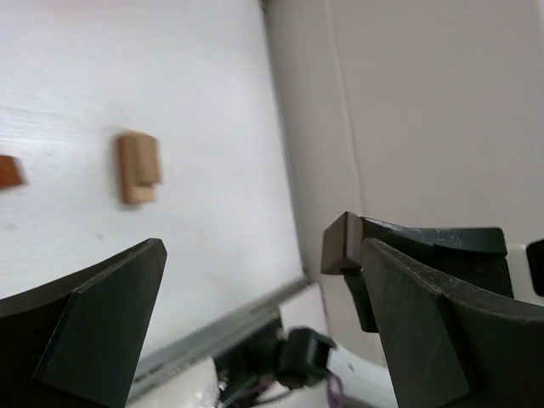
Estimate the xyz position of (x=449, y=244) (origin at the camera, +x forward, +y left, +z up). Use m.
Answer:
(0.235, -0.125, -0.025)

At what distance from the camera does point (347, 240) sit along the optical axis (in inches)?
7.47

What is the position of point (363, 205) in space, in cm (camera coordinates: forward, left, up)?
(76.4, -20.4, 0.8)

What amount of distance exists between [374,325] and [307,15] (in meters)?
0.786

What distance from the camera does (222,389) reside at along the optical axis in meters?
0.511

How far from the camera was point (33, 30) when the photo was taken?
1.193 ft

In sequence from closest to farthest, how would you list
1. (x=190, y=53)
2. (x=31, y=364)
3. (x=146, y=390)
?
(x=31, y=364), (x=146, y=390), (x=190, y=53)

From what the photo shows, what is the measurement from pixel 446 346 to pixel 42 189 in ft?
1.305

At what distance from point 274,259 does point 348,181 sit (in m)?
0.255

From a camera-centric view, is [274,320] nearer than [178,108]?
No

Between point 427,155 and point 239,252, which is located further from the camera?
point 427,155

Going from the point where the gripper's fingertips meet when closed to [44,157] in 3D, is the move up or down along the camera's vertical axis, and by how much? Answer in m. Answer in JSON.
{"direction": "up", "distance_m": 0.071}

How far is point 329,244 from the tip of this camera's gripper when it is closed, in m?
0.072

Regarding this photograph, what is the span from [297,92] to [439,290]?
804 millimetres

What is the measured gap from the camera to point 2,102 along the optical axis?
330 mm

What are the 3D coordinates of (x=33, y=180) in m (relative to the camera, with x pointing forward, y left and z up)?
(0.342, 0.251, 0.029)

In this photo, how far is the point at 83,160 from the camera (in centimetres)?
39.0

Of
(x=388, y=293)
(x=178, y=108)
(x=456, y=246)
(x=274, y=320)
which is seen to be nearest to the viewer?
(x=388, y=293)

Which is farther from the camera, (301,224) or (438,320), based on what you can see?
(301,224)

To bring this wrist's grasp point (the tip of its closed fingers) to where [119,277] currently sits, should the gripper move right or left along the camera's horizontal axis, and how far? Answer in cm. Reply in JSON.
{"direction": "left", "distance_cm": 4.5}

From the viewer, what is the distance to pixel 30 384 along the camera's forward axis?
2.80 inches

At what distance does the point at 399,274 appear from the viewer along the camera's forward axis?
0.106 metres

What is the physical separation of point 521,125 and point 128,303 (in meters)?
0.724

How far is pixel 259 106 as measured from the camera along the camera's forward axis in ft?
2.421

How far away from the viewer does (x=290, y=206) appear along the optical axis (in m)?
0.786

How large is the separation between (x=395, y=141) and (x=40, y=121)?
63.1 cm

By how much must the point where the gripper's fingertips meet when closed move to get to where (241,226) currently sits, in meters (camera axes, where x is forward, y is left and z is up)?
(0.475, 0.055, -0.017)
